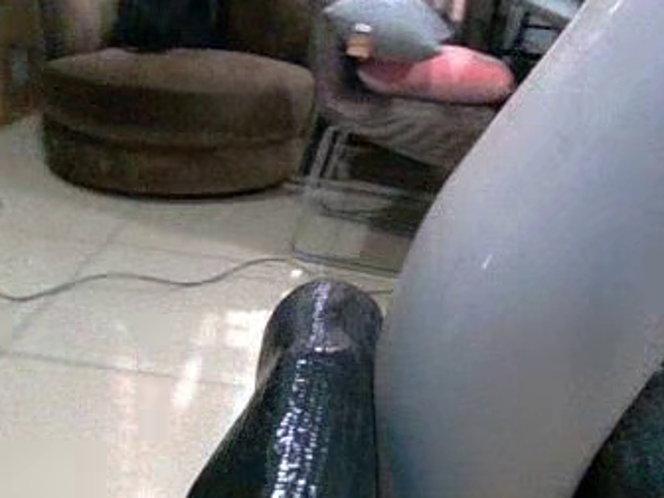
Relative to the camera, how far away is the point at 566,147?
0.196 feet

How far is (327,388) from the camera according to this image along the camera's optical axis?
0.070m

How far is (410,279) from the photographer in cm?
7.1

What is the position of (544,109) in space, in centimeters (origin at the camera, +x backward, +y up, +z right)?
(-6.2, 1.1, 1.7)

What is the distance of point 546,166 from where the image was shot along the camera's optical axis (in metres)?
0.060

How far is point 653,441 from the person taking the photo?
0.203 feet

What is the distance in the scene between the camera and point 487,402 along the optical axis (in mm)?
63

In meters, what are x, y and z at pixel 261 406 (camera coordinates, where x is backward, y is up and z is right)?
(-0.069, -0.014, -0.006)

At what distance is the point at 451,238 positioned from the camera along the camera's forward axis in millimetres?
66

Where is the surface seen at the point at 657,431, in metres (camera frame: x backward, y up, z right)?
(-0.063, -0.015, 0.026)

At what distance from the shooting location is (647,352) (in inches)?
2.38

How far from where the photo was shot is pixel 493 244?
0.062 m
